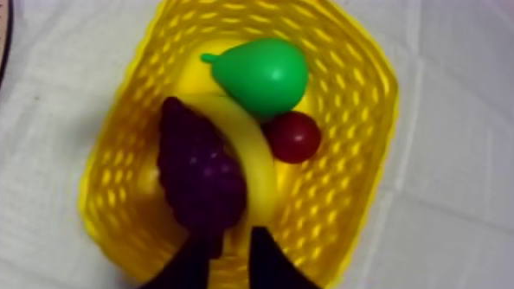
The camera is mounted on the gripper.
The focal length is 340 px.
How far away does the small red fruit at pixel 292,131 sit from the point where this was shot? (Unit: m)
0.269 meters
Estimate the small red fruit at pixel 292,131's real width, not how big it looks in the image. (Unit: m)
0.042 meters
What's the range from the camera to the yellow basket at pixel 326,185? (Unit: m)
0.265 meters
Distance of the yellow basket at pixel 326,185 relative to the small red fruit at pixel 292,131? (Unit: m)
0.052 meters
